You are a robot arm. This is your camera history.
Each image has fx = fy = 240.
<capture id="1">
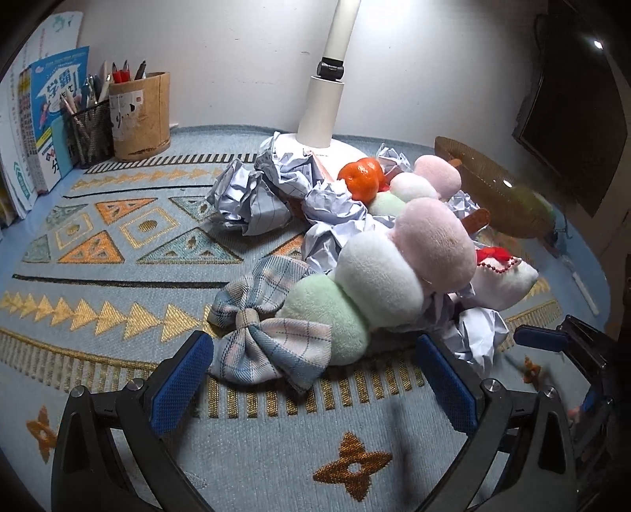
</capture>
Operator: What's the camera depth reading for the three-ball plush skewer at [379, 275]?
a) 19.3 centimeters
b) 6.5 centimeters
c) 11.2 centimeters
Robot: c) 11.2 centimeters
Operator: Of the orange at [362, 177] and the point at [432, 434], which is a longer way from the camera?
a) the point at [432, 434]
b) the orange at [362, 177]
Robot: b) the orange at [362, 177]
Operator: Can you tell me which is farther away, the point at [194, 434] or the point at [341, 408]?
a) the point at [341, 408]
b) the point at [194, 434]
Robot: a) the point at [341, 408]
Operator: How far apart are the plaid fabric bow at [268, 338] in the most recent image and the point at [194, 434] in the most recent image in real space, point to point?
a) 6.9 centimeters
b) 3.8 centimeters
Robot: a) 6.9 centimeters
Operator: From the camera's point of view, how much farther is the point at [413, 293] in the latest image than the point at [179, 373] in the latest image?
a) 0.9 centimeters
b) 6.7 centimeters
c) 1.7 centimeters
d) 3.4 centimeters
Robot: d) 3.4 centimeters
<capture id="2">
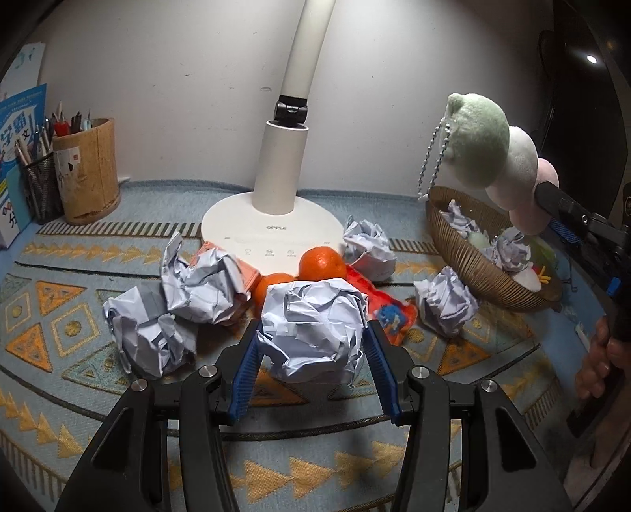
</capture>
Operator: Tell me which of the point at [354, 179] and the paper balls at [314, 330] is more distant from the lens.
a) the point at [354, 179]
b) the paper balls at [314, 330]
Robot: a) the point at [354, 179]
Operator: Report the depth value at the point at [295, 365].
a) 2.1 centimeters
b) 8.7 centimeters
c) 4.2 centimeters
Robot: b) 8.7 centimeters
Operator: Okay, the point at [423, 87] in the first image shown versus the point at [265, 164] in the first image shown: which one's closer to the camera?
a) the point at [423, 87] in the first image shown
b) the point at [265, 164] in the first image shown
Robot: b) the point at [265, 164] in the first image shown
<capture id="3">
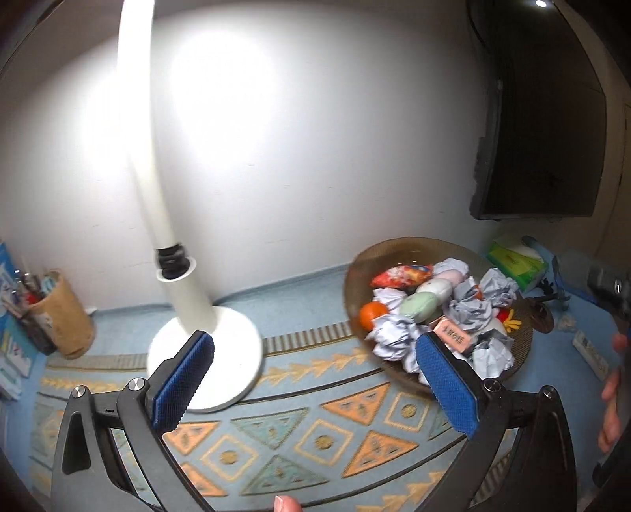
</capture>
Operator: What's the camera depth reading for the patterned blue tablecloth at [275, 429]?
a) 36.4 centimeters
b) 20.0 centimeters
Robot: b) 20.0 centimeters
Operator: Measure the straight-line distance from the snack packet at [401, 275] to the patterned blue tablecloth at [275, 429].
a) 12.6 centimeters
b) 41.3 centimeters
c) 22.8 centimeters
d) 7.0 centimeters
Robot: c) 22.8 centimeters
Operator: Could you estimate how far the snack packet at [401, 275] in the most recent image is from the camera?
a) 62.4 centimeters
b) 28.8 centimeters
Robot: b) 28.8 centimeters
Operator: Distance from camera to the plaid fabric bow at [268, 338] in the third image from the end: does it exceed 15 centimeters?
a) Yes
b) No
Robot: b) No
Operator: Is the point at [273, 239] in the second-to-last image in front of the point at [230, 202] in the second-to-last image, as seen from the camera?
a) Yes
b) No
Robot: a) Yes
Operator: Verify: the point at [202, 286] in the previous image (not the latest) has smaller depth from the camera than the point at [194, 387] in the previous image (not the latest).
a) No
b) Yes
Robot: a) No
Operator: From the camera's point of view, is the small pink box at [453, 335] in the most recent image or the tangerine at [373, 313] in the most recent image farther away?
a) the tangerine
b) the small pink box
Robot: a) the tangerine
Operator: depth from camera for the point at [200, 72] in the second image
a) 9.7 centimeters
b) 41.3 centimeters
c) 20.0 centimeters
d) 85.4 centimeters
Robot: c) 20.0 centimeters
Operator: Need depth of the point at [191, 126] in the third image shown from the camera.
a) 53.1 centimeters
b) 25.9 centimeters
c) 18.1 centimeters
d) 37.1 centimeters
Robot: c) 18.1 centimeters
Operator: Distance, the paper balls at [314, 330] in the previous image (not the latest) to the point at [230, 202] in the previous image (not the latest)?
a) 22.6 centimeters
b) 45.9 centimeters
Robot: a) 22.6 centimeters
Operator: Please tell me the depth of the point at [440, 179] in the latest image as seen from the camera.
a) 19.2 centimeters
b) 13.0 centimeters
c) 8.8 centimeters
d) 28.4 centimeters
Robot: d) 28.4 centimeters
